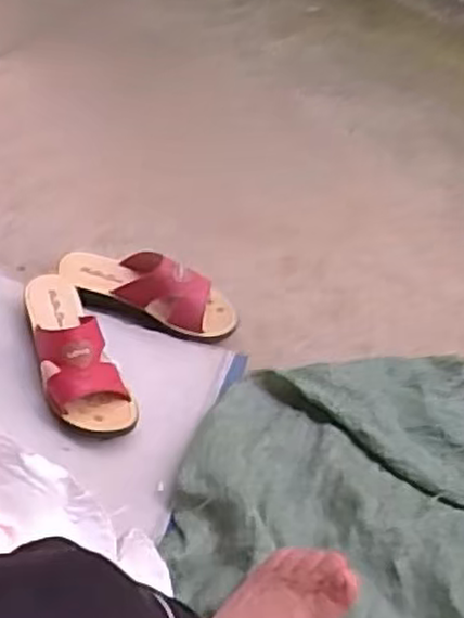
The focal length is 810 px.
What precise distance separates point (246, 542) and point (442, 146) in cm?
84.0

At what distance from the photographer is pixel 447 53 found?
5.212ft

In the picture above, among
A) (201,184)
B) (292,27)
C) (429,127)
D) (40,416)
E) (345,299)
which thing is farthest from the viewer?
(292,27)

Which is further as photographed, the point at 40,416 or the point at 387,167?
the point at 387,167

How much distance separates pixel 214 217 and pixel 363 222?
22.2 cm

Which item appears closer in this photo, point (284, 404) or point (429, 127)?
point (284, 404)

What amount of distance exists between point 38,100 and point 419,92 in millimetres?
679

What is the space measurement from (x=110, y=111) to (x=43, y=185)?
10.33 inches

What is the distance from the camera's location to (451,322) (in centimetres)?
109.7

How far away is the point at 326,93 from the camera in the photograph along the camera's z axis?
4.807ft

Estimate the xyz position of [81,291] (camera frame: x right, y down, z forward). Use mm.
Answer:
(-187, -22, 990)

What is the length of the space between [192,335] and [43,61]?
0.758m

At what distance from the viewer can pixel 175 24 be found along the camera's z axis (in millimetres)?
1641

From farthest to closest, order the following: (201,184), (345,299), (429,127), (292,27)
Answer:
(292,27) → (429,127) → (201,184) → (345,299)

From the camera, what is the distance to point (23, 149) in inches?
48.61

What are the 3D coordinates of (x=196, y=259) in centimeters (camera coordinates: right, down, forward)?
(-4.9, -6.8, 110.3)

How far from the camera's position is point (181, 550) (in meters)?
0.800

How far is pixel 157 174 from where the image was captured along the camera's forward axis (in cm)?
125.1

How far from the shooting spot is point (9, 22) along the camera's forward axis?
1.585m

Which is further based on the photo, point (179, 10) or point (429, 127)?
point (179, 10)

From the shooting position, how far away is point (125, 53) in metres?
1.564

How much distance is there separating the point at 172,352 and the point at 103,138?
495mm

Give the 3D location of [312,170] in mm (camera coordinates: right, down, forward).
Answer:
(126, -218, 1287)
